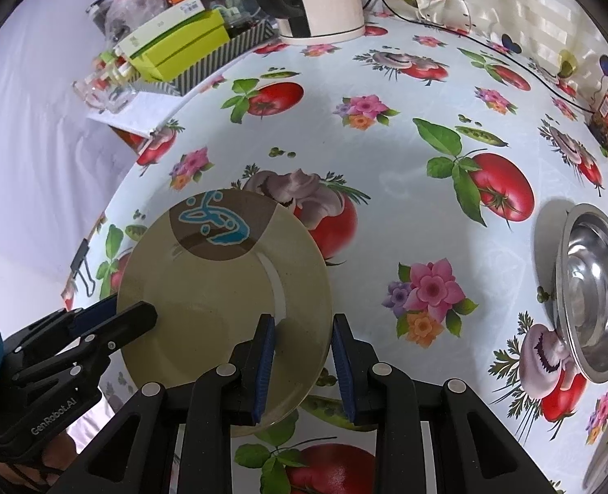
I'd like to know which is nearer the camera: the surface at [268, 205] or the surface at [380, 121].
The surface at [268, 205]
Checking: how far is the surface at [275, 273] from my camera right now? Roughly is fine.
About 0.13 metres
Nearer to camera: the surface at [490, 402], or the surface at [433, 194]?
The surface at [490, 402]
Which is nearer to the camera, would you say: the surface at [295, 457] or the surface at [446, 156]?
The surface at [295, 457]
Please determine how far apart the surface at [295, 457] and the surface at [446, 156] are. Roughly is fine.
About 0.24 metres
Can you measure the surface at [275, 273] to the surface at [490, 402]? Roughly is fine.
About 0.16 metres
